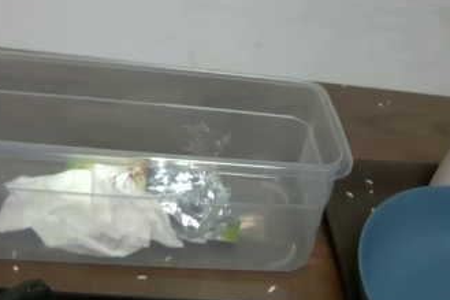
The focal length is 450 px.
Would the white tissue go between two walls 6.3 centimetres apart?
no

please estimate depth for the white tissue
A rough figure will do. Tell me briefly.
Depth: 27 centimetres.

Taking depth into account, what's the distance between the silver foil at (x=186, y=185) and the white tissue at (x=86, y=207)? A rough figure will do. Tell me briefly.
It's about 6 centimetres.

